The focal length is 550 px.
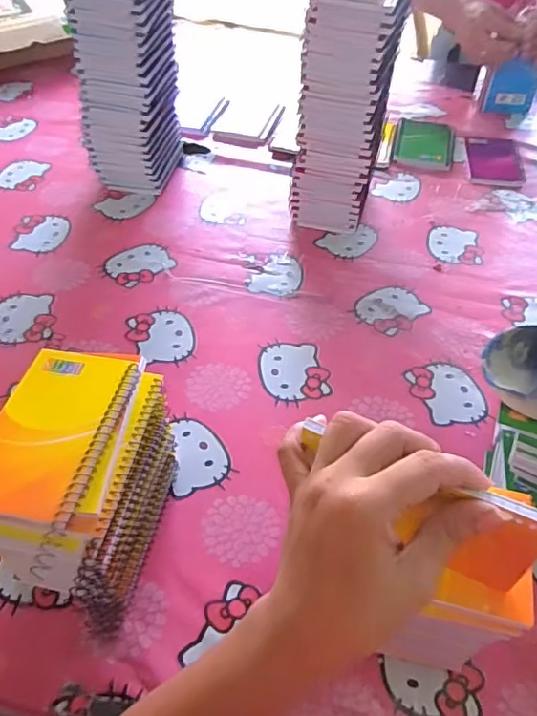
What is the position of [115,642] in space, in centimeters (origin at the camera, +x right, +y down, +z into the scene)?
(-11.5, 21.4, 42.0)

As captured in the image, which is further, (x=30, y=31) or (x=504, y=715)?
(x=30, y=31)

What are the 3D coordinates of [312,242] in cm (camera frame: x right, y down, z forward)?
(6.0, -15.5, 73.7)

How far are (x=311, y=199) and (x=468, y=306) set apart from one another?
247 millimetres

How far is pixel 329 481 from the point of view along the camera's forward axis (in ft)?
0.834

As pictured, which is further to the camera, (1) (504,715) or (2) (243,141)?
(2) (243,141)

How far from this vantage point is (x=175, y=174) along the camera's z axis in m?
0.840

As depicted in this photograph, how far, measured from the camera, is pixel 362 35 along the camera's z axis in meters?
0.582

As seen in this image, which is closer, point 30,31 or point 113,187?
point 113,187

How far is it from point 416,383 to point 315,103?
0.348 metres

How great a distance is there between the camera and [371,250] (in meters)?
0.726

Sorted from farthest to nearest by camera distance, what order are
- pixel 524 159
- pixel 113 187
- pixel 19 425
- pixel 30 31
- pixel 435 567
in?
pixel 30 31, pixel 524 159, pixel 113 187, pixel 19 425, pixel 435 567

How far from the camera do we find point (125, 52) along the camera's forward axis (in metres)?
0.679

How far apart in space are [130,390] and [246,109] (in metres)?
0.736

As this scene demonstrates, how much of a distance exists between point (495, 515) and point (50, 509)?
25.7cm

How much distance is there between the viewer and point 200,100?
3.264 ft

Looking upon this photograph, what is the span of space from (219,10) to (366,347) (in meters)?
1.828

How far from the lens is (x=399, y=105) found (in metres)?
1.004

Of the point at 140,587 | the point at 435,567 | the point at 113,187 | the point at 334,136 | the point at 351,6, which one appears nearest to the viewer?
the point at 435,567

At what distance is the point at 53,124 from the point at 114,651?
0.867 metres

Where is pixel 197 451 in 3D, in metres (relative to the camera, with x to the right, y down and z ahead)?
(-0.068, 0.090, 0.534)

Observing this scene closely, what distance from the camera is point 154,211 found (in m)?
0.783

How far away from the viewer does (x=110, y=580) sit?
40.0 centimetres
